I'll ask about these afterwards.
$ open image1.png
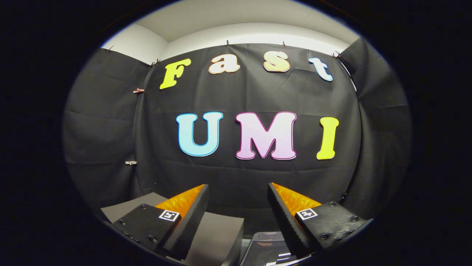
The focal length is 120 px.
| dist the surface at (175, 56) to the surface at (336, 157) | 1.695m. |
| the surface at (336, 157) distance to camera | 0.595m. |
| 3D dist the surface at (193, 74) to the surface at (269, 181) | 1.017m. |
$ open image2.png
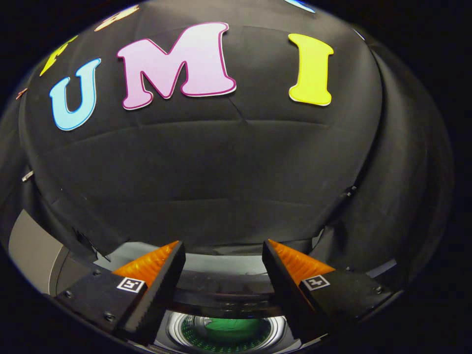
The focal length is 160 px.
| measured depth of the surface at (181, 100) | 0.384m. |
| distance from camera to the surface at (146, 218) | 0.649m. |
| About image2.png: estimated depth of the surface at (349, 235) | 0.609m. |
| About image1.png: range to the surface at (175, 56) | 0.784m. |
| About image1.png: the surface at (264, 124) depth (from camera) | 0.671m. |
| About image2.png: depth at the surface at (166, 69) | 0.315m. |
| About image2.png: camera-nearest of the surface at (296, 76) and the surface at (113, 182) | The surface at (296, 76). |
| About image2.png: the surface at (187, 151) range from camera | 0.480m. |
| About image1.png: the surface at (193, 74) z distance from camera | 0.746m. |
